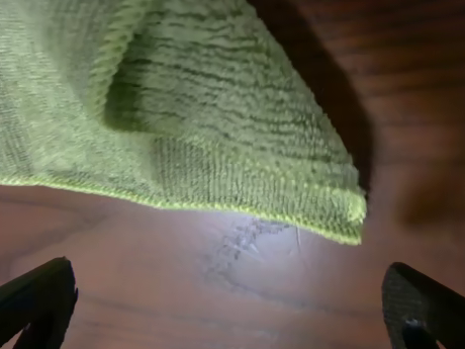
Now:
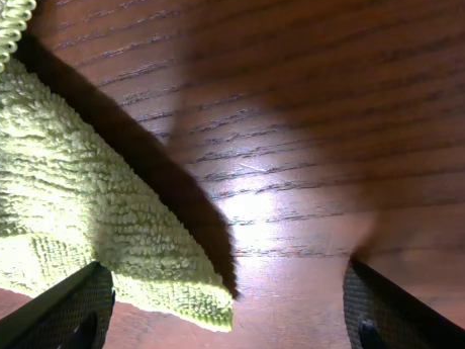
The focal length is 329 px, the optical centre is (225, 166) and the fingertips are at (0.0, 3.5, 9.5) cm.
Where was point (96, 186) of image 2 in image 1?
[255, 78]
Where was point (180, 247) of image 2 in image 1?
[333, 152]
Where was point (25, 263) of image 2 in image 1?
[139, 165]
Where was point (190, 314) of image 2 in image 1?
[316, 225]
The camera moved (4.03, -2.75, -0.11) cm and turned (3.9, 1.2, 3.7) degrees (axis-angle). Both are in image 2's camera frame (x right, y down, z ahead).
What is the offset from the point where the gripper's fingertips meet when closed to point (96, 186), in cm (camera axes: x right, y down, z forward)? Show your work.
Match in image 1: (255, 78)
Lens distortion: small
Without the rotation = (255, 78) rotated by (-3.9, -1.2, -3.7) degrees = (243, 100)
Parallax in x = 243 - 96 = 147 px
Pixels from centre = 243 - 225 = 18 px
Depth = (focal length × move right - pixels from centre × move ahead) / parallax = (329 × 4.03 - 18 × (-0.11)) / 147 = (1325.87 - (-1.98)) / 147 = 1327.85 / 147 = 9.0 cm
Right of the camera = (x - centre x) × depth / focal length = (96 - 225) × 9.0 / 329 = -3.5 cm
Down from the camera = (y - centre y) × depth / focal length = (186 - 166) × 9.0 / 329 = 0.5 cm
From the fingertips = (right, down, depth) - fingertips = (-3.5, 0.5, 9.0) - (0.0, 3.5, 9.5) = (-3.5, -3.0, -0.5) cm
Would closing now pinch that exact spot? no
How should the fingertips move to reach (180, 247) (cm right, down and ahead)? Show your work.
Match in image 1: (333, 152)
Lens distortion: small
Without the rotation = (333, 152) rotated by (-3.9, -1.2, -3.7) degrees = (325, 168)
Parallax in x = 325 - 180 = 145 px
Pixels from centre = 325 - 225 = 100 px
Depth = (focal length × move right - pixels from centre × move ahead) / parallax = (329 × 4.03 - 100 × (-0.11)) / 145 = (1325.87 - (-11)) / 145 = 1336.87 / 145 = 9.2 cm
Right of the camera = (x - centre x) × depth / focal length = (180 - 225) × 9.2 / 329 = -1.3 cm
Down from the camera = (y - centre y) × depth / focal length = (247 - 166) × 9.2 / 329 = 2.3 cm
From the fingertips = (right, down, depth) - fingertips = (-1.3, 2.3, 9.2) - (0.0, 3.5, 9.5) = (-1.3, -1.2, -0.3) cm
Would closing now pinch that exact spot? maybe
